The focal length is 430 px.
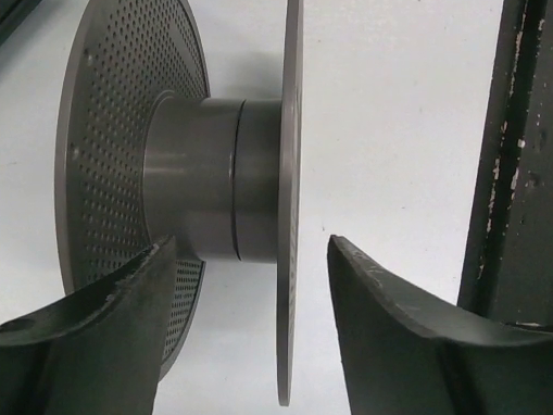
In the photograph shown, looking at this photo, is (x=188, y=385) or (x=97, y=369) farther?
(x=188, y=385)

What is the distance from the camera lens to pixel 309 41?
11.38 inches

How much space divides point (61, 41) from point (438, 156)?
0.937 feet

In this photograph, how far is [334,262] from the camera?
0.138m

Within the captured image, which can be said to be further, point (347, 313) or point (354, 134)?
point (354, 134)

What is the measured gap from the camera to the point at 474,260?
0.321 metres

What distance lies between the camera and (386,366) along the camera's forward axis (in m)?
0.085

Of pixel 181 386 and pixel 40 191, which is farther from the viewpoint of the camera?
pixel 181 386

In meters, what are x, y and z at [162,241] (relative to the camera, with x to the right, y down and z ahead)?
(-0.037, 0.011, 0.136)

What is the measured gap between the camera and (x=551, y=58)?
0.279 metres

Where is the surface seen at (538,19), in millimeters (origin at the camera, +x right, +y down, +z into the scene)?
(170, -122, 277)

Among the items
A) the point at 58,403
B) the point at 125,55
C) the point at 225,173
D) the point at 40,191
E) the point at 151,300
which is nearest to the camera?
the point at 58,403

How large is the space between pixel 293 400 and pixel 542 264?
8.55 inches

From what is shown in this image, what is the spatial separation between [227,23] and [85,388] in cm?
27.1

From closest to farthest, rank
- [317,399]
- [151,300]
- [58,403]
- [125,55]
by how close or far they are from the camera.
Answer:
[58,403], [151,300], [125,55], [317,399]

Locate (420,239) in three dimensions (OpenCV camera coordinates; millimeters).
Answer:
(106, 23, 317)

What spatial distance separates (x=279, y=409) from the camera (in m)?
0.359

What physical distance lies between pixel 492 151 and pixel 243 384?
264 mm

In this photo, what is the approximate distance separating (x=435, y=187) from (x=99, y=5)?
9.84 inches

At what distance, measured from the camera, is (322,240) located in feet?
1.057

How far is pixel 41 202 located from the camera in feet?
1.085

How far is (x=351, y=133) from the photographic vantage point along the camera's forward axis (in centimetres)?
30.2

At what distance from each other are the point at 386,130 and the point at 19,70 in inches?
10.87
